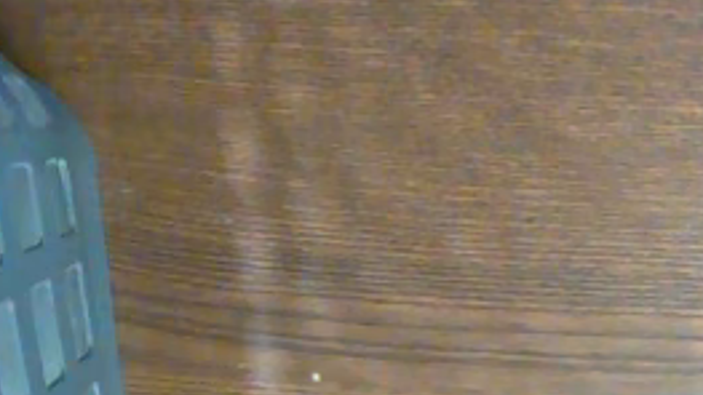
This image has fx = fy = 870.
In this photo, of the point at 167,238 and the point at 17,113, the more distant one is the point at 167,238.
From the lens, the point at 608,388 is about 28.6 cm away.
The point at 105,222 appears at a camera distance of 31.0 cm.
